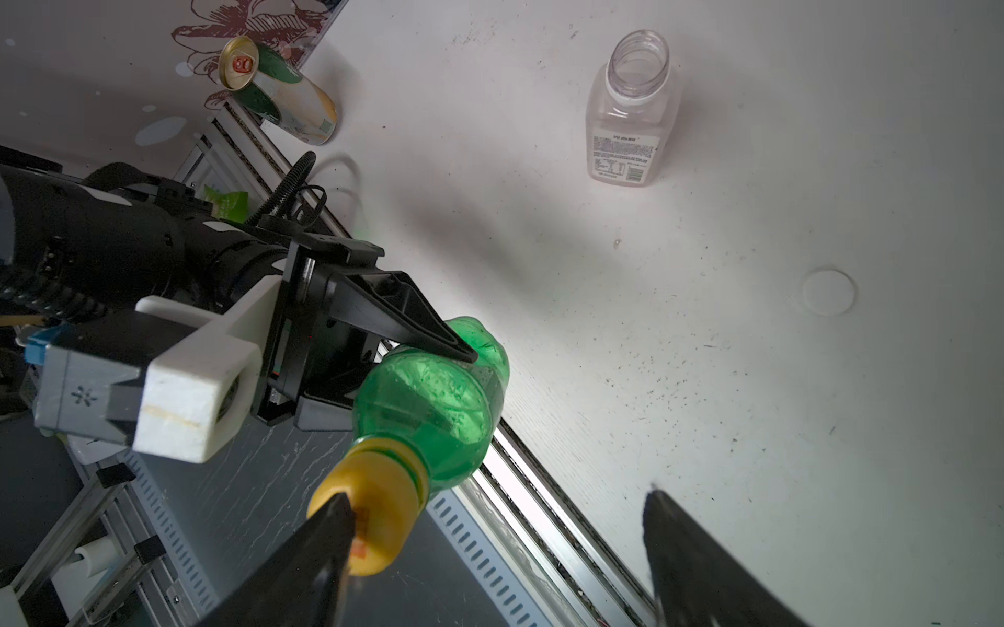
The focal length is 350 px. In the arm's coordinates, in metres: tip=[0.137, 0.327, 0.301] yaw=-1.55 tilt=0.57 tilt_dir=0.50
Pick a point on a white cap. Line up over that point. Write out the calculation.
White cap: at (828, 291)
Going straight down, the gripper lands at: (580, 370)
Error right in the image: about 0.222 m
Error up in the image: about 0.076 m
Image right, in the arm's axes = (cos(yaw), sin(yaw)) = (cos(-1.55), sin(-1.55)) = (0.021, -1.000)
Image up, in the arm's axes = (-sin(yaw), cos(yaw)) = (1.000, 0.021)
Move = error right * image right + error up * image up = 0.222 * (0.021, -1.000) + 0.076 * (1.000, 0.021) = (0.081, -0.220) m
Goal = tip + move = (0.137, 0.327) + (0.081, -0.220) = (0.218, 0.107) m
Length of the move = sqrt(0.081^2 + (-0.220)^2) = 0.234 m
Already lined up (within 0.02 m)? 0.234 >= 0.02, so no
